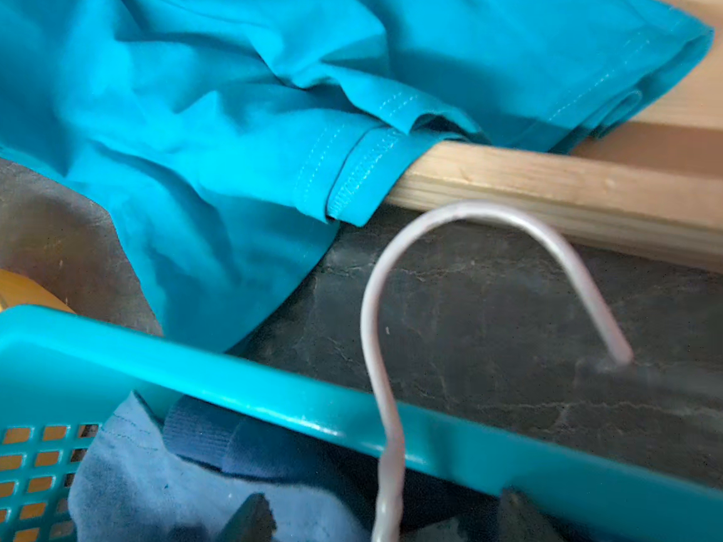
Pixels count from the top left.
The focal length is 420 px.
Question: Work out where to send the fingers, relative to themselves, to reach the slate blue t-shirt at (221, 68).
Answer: Left by 87 millimetres, up by 82 millimetres and forward by 187 millimetres.

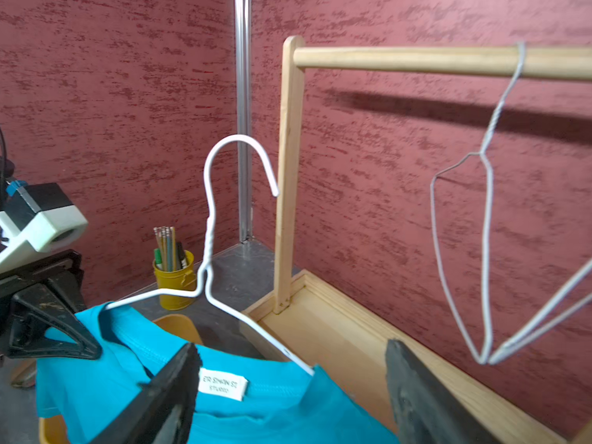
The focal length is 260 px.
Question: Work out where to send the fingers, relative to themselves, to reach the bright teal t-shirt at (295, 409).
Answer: Right by 3 millimetres, down by 110 millimetres and forward by 43 millimetres.

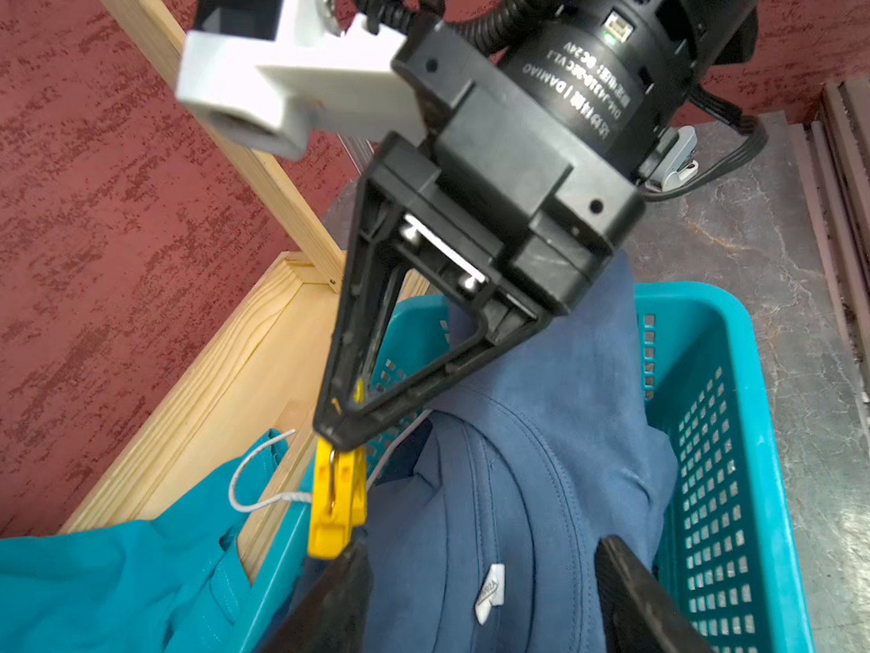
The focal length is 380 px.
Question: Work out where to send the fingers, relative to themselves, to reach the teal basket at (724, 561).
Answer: Right by 117 millimetres, down by 85 millimetres and forward by 58 millimetres.

